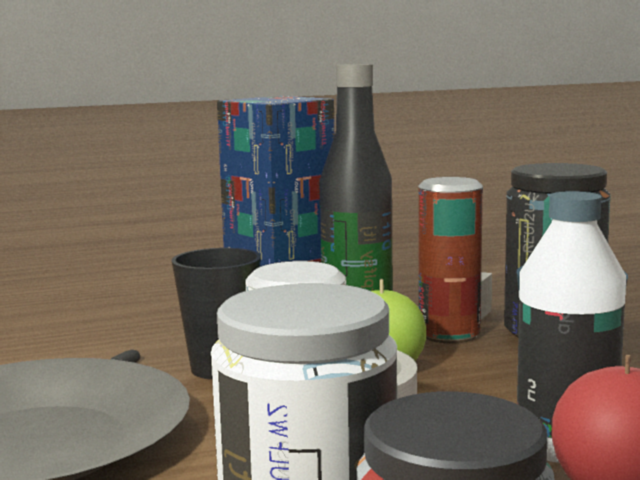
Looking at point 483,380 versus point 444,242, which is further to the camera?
point 444,242

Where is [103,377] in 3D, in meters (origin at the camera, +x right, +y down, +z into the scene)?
(-0.157, 0.100, 0.686)

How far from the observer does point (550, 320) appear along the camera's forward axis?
557 mm

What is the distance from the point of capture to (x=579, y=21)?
161.45 inches

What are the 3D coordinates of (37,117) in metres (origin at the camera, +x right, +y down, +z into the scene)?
(-0.919, -0.399, 3.075)

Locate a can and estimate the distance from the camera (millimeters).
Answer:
(450,258), 772 millimeters

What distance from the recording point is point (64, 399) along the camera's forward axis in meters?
0.672

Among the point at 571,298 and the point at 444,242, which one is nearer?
the point at 571,298

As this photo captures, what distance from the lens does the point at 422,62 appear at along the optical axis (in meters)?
3.911

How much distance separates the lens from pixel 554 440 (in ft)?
1.723

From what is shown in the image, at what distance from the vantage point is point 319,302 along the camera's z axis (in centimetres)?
42.5

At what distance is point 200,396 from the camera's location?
69.0 centimetres

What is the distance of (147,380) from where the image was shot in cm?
66.9

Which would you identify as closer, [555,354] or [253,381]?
[253,381]

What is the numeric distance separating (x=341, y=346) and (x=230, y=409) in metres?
0.057

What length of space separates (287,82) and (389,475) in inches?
136.78

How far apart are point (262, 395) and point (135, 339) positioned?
45.1 centimetres

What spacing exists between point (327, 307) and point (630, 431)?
186mm

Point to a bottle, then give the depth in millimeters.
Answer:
[357, 188], 755 millimeters
